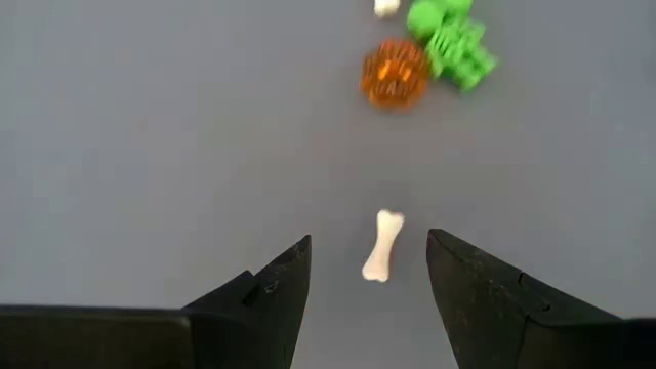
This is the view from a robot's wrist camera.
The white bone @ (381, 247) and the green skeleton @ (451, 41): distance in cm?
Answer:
7.6
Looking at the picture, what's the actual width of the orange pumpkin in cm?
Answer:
2.3
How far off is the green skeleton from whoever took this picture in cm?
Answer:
11.4
